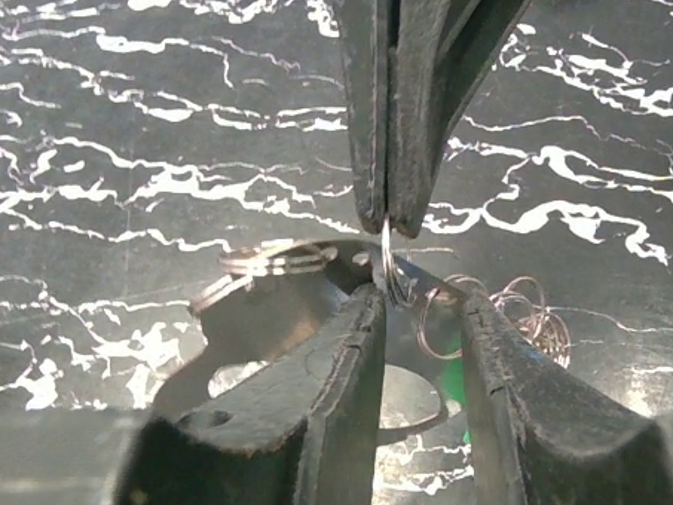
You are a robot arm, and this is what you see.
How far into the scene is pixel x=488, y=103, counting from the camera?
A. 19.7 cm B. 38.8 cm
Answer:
B
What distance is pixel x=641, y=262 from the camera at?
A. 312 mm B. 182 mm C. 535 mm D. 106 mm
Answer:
A
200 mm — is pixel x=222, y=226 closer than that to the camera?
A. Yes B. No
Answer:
B
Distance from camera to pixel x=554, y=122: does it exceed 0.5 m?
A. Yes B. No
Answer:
B
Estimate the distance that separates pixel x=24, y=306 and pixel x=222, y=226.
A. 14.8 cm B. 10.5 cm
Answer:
B
